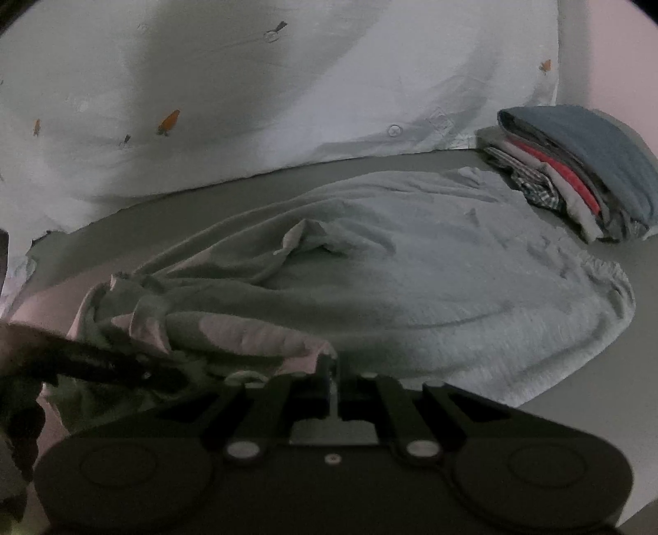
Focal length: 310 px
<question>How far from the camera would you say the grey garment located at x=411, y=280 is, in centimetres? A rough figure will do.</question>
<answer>30 centimetres</answer>
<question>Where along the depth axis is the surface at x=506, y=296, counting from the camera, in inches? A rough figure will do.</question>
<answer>11 inches</answer>
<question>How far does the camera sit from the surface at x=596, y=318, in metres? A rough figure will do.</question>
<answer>0.22 metres</answer>
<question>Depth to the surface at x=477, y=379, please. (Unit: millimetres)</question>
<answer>207 millimetres</answer>
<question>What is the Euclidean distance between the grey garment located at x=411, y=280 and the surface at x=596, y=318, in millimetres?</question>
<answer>205 millimetres</answer>
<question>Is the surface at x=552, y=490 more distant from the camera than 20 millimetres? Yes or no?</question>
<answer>yes</answer>
